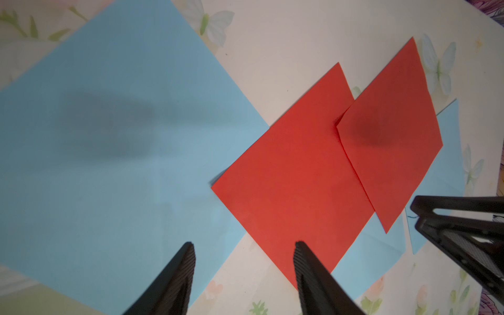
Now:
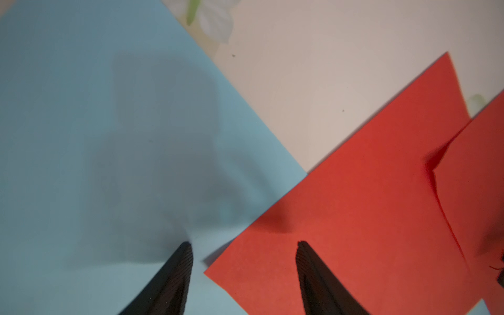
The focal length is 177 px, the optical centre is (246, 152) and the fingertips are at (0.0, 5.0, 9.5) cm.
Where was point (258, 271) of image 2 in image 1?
[244, 190]
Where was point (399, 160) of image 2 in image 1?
[319, 121]
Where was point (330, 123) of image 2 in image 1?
[280, 97]
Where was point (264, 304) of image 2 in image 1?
[247, 213]
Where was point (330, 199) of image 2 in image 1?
[284, 143]
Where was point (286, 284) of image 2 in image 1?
[261, 199]
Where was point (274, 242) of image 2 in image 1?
[253, 171]
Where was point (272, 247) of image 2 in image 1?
[252, 174]
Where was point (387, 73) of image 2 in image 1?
[308, 72]
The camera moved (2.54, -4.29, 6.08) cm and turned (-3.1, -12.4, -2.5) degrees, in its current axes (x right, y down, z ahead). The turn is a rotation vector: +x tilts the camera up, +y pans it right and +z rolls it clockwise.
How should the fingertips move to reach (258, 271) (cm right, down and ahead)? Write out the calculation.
In image 1: (244, 190)
Lens distortion: small
Without the rotation = (244, 190) rotated by (3.1, 12.4, 2.5) degrees = (281, 181)
Parallax in y = 181 - 271 = -90 px
Pixels from centre = 181 - 152 = 29 px
Depth = (focal length × move down - pixels from centre × move ahead) / parallax = (177 × (-4.29) - 29 × 6.08) / (-90) = (-759.33 - 176.32) / (-90) = -935.65 / (-90) = 10.4 cm
Right of the camera ≈ 0.7 cm
Down from the camera ≈ 6.5 cm
From the fingertips = (right, down, depth) - fingertips = (0.7, 6.5, 10.4) - (0.0, 5.0, 9.5) = (0.7, 1.5, 0.9) cm
Between the fingers? maybe
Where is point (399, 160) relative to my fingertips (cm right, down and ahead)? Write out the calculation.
In image 1: (319, 121)
Lens distortion: small, but non-square pixels can throw off triangulation
Depth by eye ≈ 11.4 cm
Right of the camera = (x - centre x) × depth / focal length = (399 - 246) × 11.4 / 177 = 9.9 cm
Down from the camera = (y - centre y) × depth / focal length = (160 - 152) × 11.4 / 177 = 0.5 cm
From the fingertips = (right, down, depth) - fingertips = (9.9, 0.5, 11.4) - (0.0, 5.0, 9.5) = (9.9, -4.5, 1.9) cm
Between the fingers? no
